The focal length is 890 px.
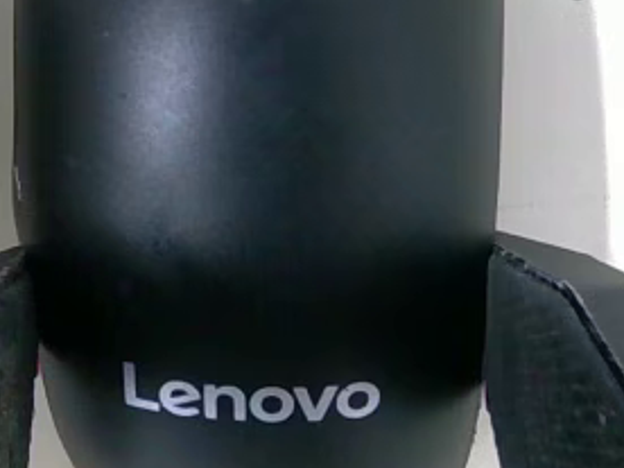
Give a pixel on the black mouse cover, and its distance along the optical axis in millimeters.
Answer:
(256, 125), 85 millimeters

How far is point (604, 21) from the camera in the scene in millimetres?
130

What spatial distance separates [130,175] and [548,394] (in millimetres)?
44

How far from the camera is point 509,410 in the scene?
9.4cm

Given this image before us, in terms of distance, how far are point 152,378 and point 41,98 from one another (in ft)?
0.107

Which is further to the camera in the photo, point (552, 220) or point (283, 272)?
point (552, 220)

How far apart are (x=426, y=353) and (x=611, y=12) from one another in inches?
2.58

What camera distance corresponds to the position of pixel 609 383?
70 mm

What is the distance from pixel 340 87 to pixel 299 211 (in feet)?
0.042

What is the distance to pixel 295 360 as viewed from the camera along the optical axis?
0.283 feet

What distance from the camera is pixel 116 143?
8.6 cm

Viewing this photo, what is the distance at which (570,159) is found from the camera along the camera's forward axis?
13.2cm

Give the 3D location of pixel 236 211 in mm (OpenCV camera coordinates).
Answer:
(-8, -2, 85)

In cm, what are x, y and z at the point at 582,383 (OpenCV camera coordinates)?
(2.1, 1.2, 7.5)

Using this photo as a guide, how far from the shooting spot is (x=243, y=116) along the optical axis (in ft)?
0.277

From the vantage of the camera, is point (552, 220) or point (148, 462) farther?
point (552, 220)

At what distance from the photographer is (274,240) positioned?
85 mm
